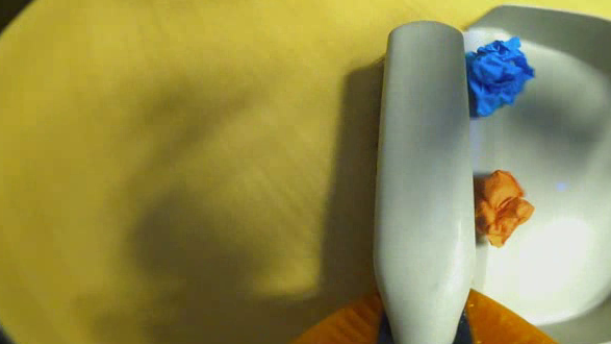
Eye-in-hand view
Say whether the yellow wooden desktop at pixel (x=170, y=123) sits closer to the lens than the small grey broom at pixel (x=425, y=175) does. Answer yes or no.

no

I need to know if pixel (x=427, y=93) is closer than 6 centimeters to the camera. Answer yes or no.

no

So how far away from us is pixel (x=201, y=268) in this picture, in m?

0.167

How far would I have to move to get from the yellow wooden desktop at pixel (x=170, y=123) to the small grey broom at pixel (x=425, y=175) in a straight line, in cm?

14.6

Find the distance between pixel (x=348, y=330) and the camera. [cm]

10.4

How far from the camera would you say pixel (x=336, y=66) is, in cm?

18.0

